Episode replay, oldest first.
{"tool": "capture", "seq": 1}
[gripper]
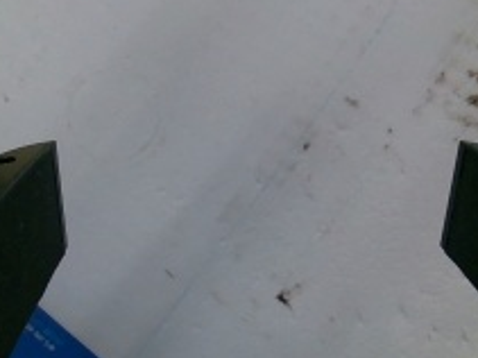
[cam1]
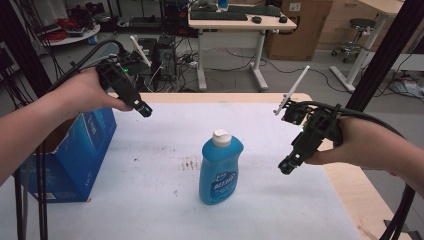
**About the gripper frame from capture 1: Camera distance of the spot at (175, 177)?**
25.0 cm.

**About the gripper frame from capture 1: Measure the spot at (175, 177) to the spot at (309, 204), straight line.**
6.8 cm.

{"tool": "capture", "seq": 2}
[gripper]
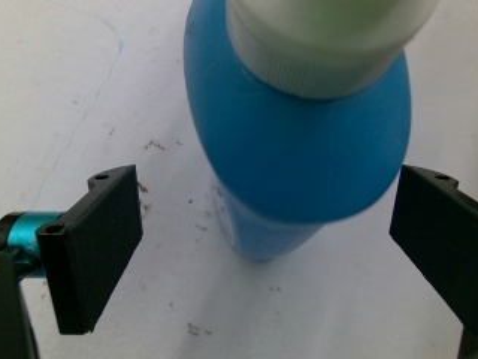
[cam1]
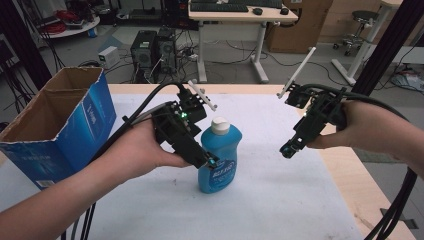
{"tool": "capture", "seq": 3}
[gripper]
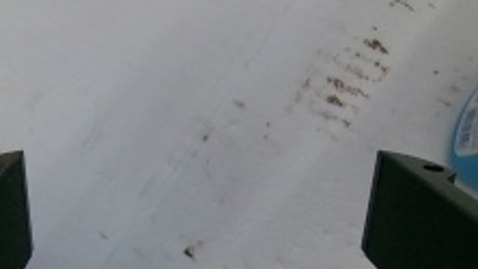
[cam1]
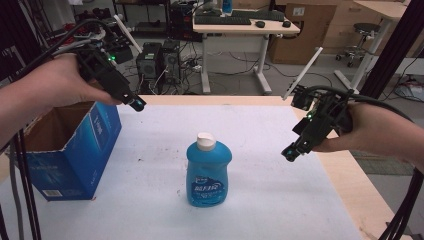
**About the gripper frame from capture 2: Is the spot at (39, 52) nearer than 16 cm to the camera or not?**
No.

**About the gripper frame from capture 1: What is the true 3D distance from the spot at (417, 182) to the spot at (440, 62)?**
6.1 cm.

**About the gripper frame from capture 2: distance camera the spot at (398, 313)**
21.3 cm.

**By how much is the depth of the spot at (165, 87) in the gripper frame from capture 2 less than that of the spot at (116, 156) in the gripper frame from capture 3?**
5.6 cm.

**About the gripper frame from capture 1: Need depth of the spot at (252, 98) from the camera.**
25.1 cm.

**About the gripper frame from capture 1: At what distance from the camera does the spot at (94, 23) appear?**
25.7 cm.

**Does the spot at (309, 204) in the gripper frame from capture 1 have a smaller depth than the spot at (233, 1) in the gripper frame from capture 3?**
Yes.

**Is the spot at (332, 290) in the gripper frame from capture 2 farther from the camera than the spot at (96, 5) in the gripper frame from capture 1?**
No.

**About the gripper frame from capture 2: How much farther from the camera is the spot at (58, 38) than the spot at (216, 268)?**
4.5 cm.

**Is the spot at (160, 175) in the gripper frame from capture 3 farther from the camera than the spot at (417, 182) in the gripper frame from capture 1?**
Yes.

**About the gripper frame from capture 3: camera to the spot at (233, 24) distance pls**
33.0 cm.

